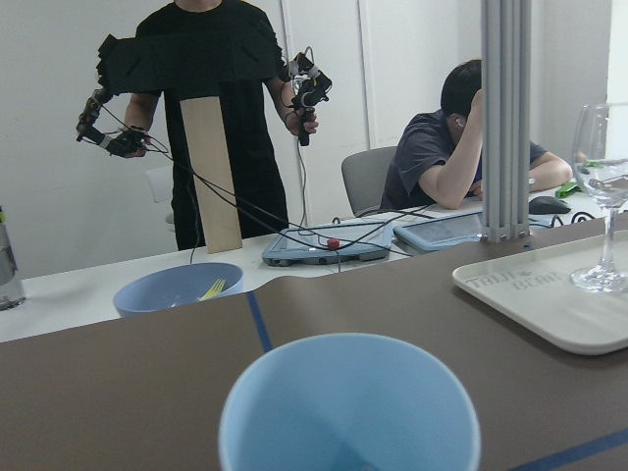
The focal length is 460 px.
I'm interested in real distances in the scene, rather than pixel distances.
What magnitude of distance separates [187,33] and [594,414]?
3.536 ft

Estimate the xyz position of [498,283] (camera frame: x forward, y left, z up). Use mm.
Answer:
(552, -223, -54)

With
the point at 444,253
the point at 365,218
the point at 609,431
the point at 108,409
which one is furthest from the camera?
the point at 365,218

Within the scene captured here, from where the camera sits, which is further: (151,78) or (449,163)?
(449,163)

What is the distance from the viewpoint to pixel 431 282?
583 mm

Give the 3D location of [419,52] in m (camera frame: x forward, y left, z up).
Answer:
(2.590, -0.595, 1.054)

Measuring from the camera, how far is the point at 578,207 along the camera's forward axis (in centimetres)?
119.4

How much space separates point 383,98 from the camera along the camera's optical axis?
8.494ft

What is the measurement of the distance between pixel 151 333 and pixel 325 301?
21.0 centimetres

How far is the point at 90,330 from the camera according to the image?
0.57m

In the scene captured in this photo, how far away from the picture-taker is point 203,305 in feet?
1.97

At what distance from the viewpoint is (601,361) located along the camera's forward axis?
0.38 metres

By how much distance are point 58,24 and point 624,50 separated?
8.708 ft

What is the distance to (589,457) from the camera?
0.939ft

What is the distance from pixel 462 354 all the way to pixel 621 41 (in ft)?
7.93

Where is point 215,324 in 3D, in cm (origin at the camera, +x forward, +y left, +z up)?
(54.1, 11.8, -10.2)

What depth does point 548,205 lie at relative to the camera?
3.869 feet

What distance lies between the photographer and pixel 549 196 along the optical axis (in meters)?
1.23

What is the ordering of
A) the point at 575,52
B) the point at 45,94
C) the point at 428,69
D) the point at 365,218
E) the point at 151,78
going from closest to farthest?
the point at 151,78, the point at 365,218, the point at 45,94, the point at 575,52, the point at 428,69

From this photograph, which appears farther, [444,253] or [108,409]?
[444,253]

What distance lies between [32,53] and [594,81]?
264.8 centimetres

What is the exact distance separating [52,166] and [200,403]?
218.8cm
